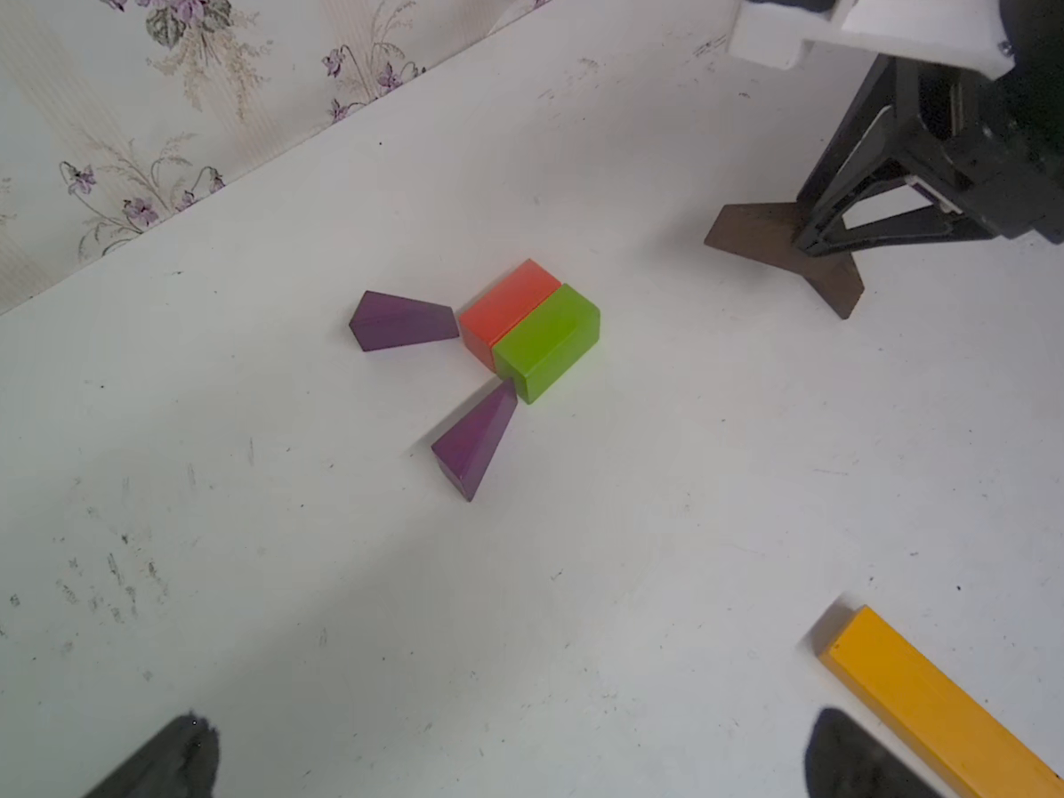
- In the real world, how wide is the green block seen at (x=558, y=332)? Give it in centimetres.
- 3.7 cm
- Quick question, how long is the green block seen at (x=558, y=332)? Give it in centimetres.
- 6.3 cm
